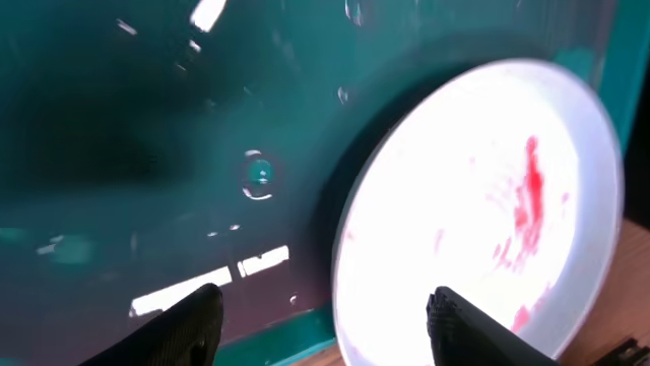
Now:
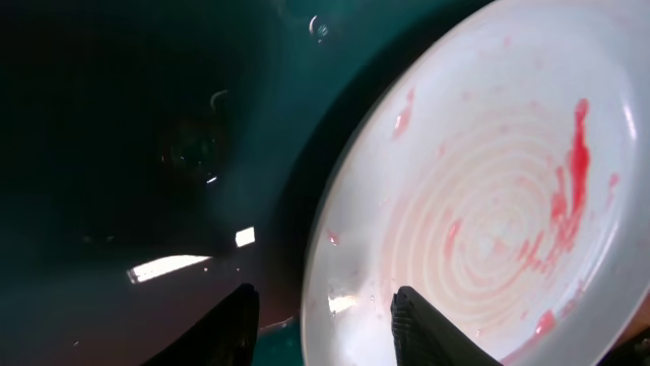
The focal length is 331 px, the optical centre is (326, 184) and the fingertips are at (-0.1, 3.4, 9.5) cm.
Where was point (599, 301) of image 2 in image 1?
[566, 300]
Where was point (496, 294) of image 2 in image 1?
[478, 287]
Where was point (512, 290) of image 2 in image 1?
[490, 284]
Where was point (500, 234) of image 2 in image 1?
[476, 239]
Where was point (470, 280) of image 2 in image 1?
[456, 274]
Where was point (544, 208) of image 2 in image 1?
[509, 220]
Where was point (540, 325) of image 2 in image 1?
[517, 319]
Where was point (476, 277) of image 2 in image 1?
[461, 272]
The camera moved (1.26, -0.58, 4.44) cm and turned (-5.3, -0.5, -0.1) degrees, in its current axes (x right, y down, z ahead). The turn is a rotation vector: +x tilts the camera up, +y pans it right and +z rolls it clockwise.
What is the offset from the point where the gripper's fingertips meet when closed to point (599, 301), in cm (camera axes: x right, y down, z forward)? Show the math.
In image 1: (566, 300)
Lens distortion: small
Without the rotation = (566, 300) rotated by (5.3, 0.5, 0.1) degrees = (564, 268)
Disparity in x = 564 - 599 = -35 px
Pixels from centre = 564 - 326 = 238 px
Depth = (focal length * move right - pixels from centre * move ahead) / disparity = (331 * 1.26 - 238 * 4.44) / (-35) = (417.06 - 1056.72) / (-35) = -639.66 / (-35) = 18.3 cm
Right of the camera: about 15.3 cm
Down from the camera: about 6.6 cm
From the fingertips = (right, down, depth) - fingertips = (15.3, 6.6, 18.3) - (-0.1, 3.4, 9.5) = (15.4, 3.2, 8.8) cm
Between the fingers? no
